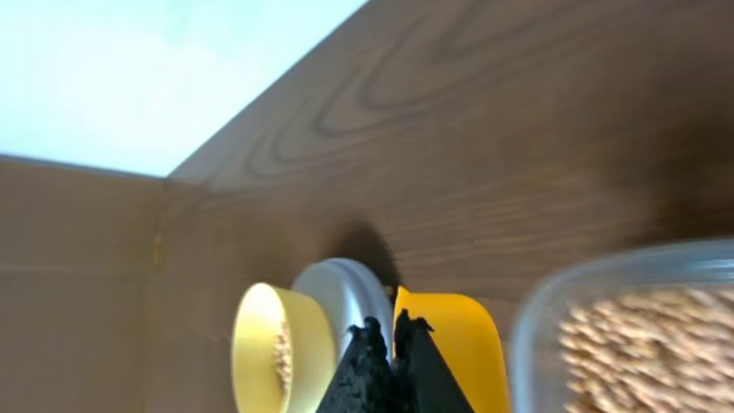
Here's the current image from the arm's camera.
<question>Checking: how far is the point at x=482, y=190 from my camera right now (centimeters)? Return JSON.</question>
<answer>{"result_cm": 31.9}</answer>
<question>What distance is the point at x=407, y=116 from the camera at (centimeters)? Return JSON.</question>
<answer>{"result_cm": 39.5}</answer>
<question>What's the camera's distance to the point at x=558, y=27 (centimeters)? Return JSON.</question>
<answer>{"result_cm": 28.5}</answer>
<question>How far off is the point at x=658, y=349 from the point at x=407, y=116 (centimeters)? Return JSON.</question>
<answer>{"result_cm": 26.8}</answer>
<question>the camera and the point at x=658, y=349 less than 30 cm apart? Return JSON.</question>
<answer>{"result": true}</answer>
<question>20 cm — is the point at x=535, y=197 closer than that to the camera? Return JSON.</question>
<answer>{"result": false}</answer>
